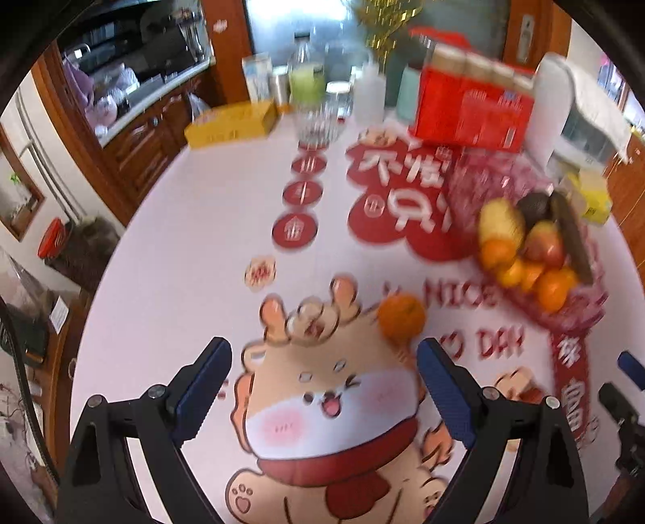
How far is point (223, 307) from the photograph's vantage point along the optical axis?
0.802 feet

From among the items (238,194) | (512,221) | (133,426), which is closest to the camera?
(133,426)

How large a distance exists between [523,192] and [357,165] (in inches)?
10.56

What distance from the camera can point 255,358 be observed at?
8.52 inches

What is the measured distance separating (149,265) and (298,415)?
0.885ft

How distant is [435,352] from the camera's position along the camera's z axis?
0.304 feet

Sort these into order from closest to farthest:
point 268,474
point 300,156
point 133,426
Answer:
point 133,426, point 268,474, point 300,156

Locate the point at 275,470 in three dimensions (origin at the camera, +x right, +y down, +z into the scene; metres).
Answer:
(-0.039, 0.170, 0.162)

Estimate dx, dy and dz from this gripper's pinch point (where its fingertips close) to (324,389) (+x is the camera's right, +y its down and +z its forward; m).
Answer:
(0.003, 0.066, 0.069)

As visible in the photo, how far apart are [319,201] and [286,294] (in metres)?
0.135

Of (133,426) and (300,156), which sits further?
(300,156)

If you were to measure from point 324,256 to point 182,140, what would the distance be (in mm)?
1583

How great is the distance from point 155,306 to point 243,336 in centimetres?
12.7

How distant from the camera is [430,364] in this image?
0.307ft

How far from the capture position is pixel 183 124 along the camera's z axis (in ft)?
3.995

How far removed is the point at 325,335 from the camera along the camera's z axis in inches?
8.87

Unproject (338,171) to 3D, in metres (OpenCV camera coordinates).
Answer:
(0.025, -0.151, 0.345)

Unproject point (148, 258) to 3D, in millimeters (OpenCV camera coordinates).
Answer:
(-242, -21, 287)

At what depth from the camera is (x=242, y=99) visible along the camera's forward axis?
46.0 cm

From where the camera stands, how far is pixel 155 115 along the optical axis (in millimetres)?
950

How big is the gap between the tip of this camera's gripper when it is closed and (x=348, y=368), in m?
0.095

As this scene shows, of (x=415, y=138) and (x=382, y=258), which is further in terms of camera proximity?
(x=415, y=138)

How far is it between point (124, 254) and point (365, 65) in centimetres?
52.5

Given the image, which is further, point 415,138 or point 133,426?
point 415,138

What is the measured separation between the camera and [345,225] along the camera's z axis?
0.291 metres

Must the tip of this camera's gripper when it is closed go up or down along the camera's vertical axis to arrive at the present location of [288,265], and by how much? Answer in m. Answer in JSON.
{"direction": "up", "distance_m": 0.043}

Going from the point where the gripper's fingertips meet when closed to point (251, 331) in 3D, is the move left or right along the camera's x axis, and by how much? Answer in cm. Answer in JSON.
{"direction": "left", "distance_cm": 6.7}
